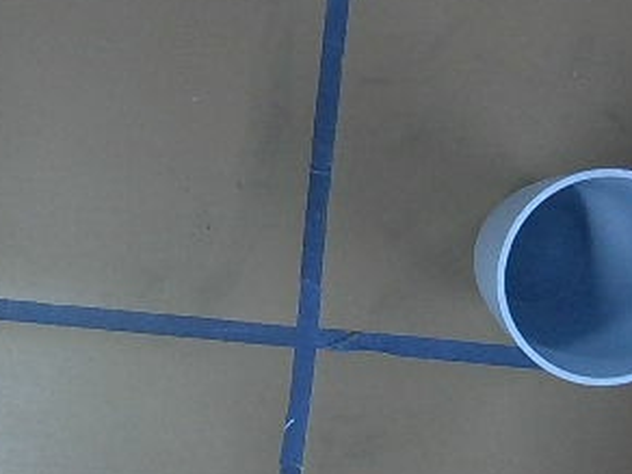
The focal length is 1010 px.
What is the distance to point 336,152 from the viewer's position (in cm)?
45.9

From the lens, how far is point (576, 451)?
1.554ft

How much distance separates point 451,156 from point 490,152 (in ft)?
0.058

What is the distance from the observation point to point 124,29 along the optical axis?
1.481 feet

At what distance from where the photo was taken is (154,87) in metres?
0.454

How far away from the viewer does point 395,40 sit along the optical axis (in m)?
0.456

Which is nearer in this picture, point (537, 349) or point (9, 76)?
point (537, 349)

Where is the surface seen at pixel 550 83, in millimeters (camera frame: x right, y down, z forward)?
(105, -68, 461)

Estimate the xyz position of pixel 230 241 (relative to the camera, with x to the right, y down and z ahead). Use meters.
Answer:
(-0.039, 0.002, 0.460)

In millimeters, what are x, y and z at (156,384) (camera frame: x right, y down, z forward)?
(-74, 69, 463)

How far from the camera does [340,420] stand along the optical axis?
18.42 inches

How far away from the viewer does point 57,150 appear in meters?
0.454

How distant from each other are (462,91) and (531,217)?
6.5 centimetres

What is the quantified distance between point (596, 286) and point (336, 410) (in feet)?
0.427

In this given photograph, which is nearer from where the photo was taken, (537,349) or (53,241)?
(537,349)

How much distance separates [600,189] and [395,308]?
10.8 centimetres

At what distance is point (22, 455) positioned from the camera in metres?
0.463

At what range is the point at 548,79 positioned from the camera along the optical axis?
461 mm

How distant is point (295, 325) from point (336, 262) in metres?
0.035

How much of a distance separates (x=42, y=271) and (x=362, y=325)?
150 millimetres
